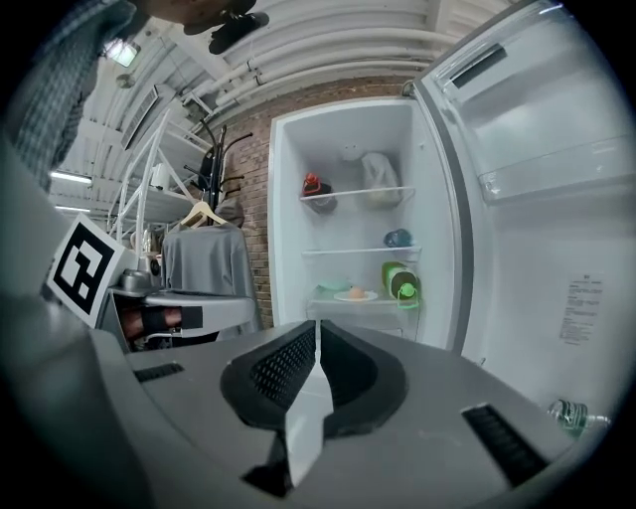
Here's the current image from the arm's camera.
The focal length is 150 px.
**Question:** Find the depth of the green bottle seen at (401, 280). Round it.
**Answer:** I'd estimate 41 cm.

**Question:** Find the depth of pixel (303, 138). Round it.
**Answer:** I'd estimate 46 cm.

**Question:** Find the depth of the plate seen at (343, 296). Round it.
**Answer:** I'd estimate 50 cm.

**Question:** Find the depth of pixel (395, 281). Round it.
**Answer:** I'd estimate 43 cm.

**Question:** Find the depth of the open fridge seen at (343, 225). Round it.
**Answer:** I'd estimate 75 cm.

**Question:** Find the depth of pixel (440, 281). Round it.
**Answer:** I'd estimate 31 cm.

